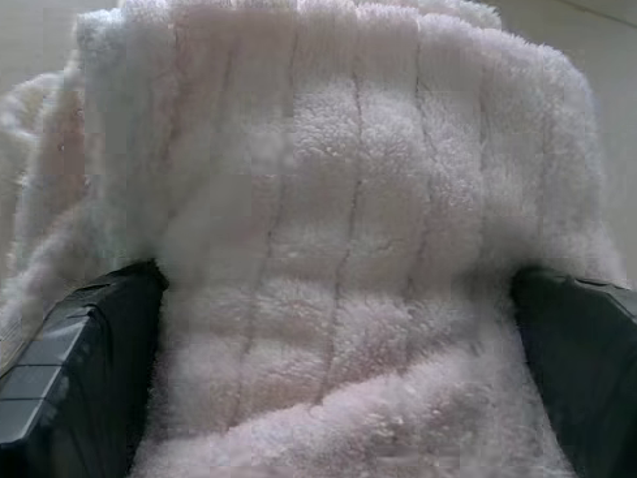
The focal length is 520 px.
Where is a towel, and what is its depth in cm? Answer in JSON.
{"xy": [338, 159], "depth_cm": 8.6}
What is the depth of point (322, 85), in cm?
9.1
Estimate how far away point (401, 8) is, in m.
0.096
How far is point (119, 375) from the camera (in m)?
0.075
